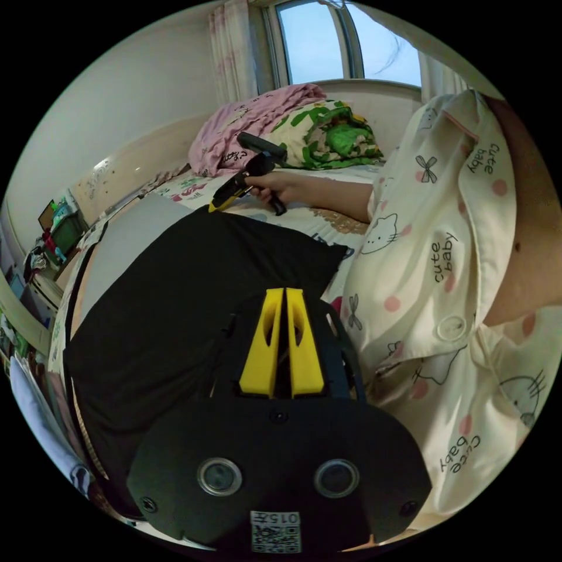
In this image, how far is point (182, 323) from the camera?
0.644 feet

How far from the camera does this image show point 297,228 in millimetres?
327

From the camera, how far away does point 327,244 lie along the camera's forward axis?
288 mm

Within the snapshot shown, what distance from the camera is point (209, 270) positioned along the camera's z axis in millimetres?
247

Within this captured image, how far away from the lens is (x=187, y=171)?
117.1 cm

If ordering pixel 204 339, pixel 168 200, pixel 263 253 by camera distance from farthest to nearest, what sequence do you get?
pixel 168 200 > pixel 263 253 > pixel 204 339

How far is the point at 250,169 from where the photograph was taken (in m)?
0.297

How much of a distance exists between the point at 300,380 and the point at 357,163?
1.024 meters

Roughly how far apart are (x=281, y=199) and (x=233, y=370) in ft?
1.201

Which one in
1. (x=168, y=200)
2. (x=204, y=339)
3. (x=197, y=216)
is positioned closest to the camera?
(x=204, y=339)

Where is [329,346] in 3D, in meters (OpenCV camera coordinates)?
(0.023, 0.030, 0.077)

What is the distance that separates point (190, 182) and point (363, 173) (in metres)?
0.929

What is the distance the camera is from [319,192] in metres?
0.324

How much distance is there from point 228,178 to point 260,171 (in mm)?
489

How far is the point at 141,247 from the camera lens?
358mm

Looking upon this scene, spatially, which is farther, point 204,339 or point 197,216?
point 197,216

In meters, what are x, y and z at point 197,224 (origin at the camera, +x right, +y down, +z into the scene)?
(-0.198, -0.145, 0.337)

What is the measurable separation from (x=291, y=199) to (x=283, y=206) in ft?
0.086

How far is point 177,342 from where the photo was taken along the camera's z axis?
0.181 meters

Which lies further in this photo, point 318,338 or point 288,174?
point 288,174

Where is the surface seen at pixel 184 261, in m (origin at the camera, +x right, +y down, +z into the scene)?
(-0.180, -0.047, 0.266)

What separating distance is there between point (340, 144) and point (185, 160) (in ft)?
4.822

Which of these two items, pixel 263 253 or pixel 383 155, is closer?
pixel 263 253
